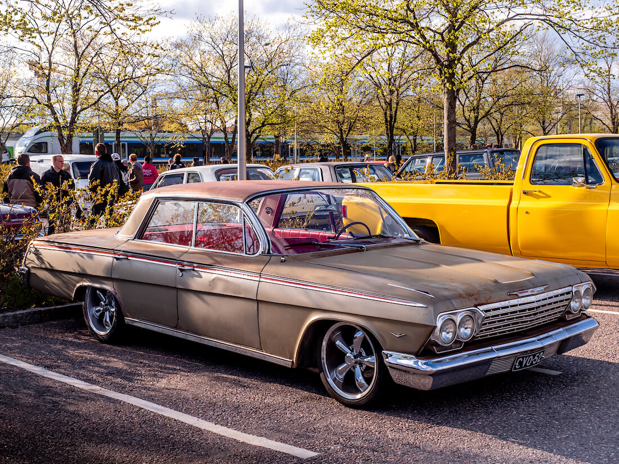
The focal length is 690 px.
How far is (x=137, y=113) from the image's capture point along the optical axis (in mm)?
41188

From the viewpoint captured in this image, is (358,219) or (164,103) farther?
(164,103)

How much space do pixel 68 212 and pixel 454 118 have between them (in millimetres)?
13175

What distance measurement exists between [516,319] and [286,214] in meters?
2.03

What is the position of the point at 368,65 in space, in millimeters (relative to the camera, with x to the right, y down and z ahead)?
(1810, -5080, 20906)

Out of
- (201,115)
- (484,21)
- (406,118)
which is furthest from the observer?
(406,118)

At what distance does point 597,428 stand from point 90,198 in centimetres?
729

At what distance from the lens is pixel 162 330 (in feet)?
18.5

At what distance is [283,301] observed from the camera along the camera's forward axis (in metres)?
4.70

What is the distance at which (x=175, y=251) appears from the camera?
558 centimetres

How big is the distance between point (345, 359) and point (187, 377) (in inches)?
56.7

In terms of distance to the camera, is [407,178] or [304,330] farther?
[407,178]

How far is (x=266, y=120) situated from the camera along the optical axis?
43188mm

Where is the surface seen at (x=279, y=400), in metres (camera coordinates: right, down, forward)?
(-0.20, 1.16, 4.74)

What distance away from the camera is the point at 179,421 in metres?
4.34

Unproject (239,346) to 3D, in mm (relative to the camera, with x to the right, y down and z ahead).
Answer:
(-516, 845, 5047)

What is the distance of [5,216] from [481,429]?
9.47 meters

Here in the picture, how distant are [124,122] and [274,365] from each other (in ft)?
115

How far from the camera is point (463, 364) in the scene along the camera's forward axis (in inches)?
161

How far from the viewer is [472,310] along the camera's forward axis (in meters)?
4.19

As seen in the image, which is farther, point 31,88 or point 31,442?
point 31,88

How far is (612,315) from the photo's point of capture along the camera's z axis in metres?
7.10

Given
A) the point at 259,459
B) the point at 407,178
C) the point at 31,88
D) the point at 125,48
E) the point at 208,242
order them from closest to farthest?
the point at 259,459, the point at 208,242, the point at 125,48, the point at 407,178, the point at 31,88
